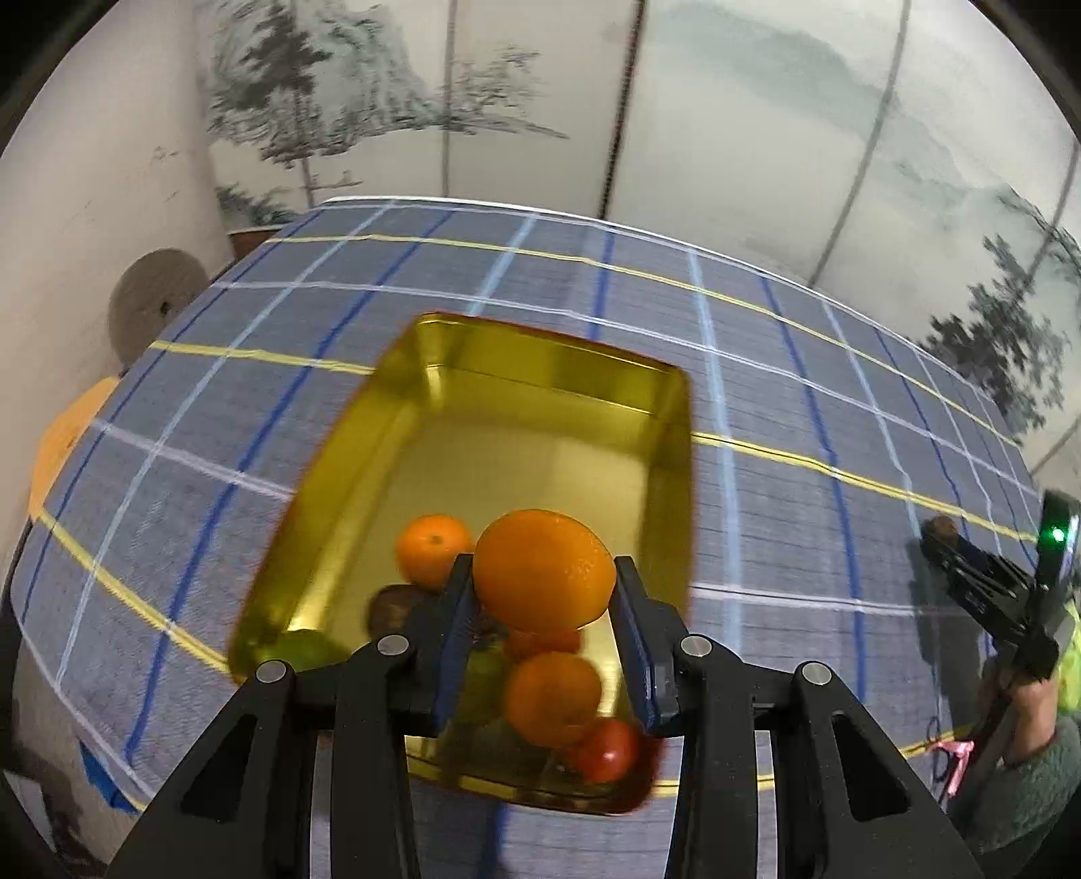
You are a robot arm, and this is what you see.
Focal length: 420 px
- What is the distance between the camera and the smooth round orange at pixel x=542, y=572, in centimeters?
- 9.3 cm
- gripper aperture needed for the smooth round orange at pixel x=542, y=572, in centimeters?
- 3.5 cm
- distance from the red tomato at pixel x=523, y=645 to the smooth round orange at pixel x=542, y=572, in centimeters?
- 8.4 cm
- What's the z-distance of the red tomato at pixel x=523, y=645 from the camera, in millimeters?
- 160 mm
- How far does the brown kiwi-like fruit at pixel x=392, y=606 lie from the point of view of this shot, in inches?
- 6.3 in
